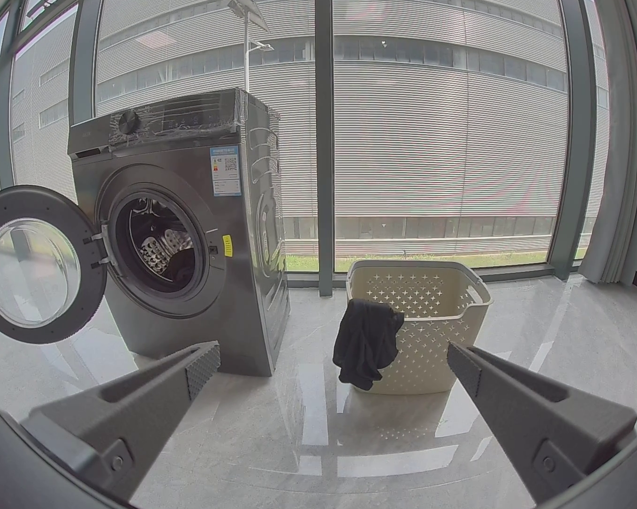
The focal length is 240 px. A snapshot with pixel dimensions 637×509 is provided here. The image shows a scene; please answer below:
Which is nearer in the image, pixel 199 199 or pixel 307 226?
pixel 199 199

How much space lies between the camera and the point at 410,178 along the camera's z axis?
1.08m

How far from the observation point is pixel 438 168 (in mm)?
1050

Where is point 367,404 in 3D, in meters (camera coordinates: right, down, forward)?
(0.141, 0.457, 0.676)

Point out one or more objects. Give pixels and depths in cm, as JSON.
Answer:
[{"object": "hanging garment", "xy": [367, 340], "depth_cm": 55.3}, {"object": "basket", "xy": [439, 332], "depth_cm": 56.8}]

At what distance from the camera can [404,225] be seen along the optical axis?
3.886 feet

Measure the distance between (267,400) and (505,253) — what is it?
1444 millimetres

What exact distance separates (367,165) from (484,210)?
2.274ft

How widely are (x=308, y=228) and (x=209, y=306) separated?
67.9cm

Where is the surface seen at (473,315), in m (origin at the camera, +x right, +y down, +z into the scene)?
(0.379, 0.159, 0.536)

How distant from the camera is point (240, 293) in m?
0.63

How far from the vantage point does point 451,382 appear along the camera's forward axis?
2.117ft

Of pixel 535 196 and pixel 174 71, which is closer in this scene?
pixel 174 71

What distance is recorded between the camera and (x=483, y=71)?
0.82m

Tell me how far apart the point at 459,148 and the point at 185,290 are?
127.3 centimetres

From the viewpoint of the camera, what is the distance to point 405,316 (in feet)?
2.76

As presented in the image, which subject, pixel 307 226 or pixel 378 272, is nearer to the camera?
pixel 378 272

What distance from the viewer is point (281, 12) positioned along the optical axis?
78.8 cm
